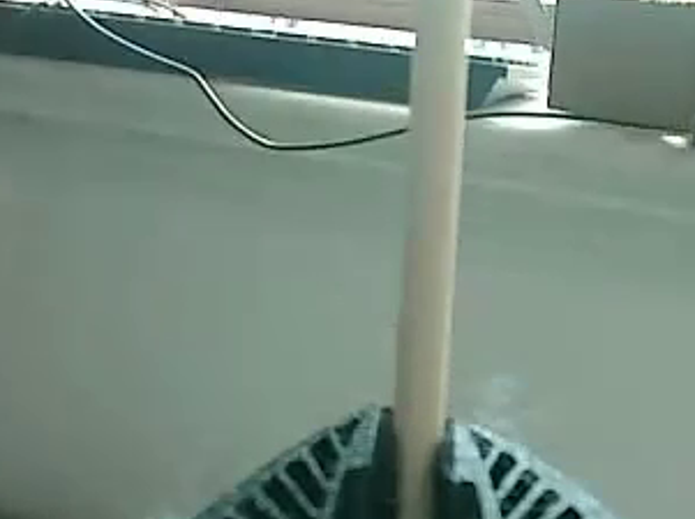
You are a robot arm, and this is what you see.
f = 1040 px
Prompt: what depth is the point at [377, 504] at
(in cm) No need to be exact. Answer in a sentence.
Response: The camera's distance to the point at [377, 504] comes out to 12 centimetres.

Prompt: Check whether the distance from the camera to the point at [596, 194] is below 100 centimetres.
Response: yes

Prompt: I'd like to know the distance between the point at [268, 254] and the point at [587, 68]. (in cm) No need to be exact. Reply in plain English.
Response: Straight-line distance, the point at [268, 254] to the point at [587, 68]: 20 centimetres.

Prompt: What's the straight distance from the point at [349, 305] over to the point at [377, 504] in cm? No need to be exact. Answer in a sentence.
Response: The point at [377, 504] lies at a distance from the point at [349, 305] of about 40 centimetres.

Prompt: how far past the point at [529, 174] is the point at [268, 254], depth-wise
(in cm) No need to be exact. Answer in a sentence.
Response: Behind the point at [529, 174], at a greater camera distance, sits the point at [268, 254], by 11 centimetres.

